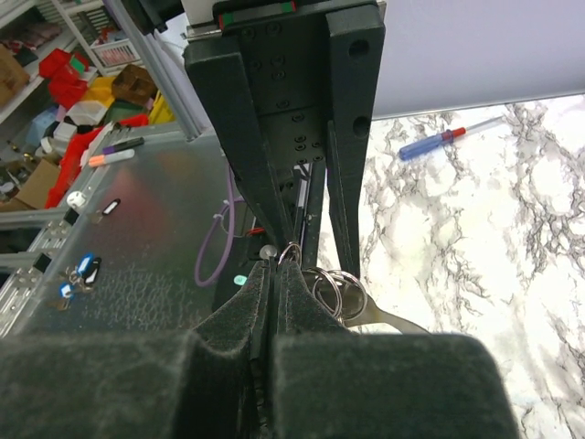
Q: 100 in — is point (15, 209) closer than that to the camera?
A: yes
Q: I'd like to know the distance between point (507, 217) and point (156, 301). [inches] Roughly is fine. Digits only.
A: 22
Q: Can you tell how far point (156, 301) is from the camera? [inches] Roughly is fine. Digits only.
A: 23
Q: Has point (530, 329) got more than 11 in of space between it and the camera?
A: yes
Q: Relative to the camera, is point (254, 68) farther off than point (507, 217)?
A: no
